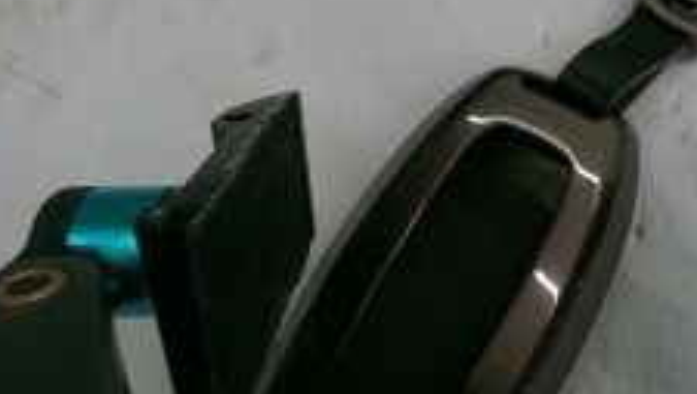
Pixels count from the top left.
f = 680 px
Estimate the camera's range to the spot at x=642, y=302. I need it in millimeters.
Close to 107 millimeters.
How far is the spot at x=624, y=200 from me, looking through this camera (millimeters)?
It's 104 millimeters away.
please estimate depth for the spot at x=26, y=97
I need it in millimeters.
145 millimeters from the camera.
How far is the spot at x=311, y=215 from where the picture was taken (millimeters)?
Depth: 105 millimeters.
